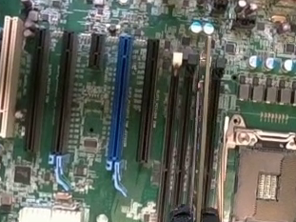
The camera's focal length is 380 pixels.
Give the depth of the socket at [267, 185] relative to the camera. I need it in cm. 27.6 cm
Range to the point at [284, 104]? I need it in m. 0.278 m
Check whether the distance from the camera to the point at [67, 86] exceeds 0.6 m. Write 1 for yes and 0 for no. 0
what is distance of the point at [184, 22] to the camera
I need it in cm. 28.2 cm
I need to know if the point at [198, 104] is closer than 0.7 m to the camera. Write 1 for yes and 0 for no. 1
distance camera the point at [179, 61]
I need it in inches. 10.3 in
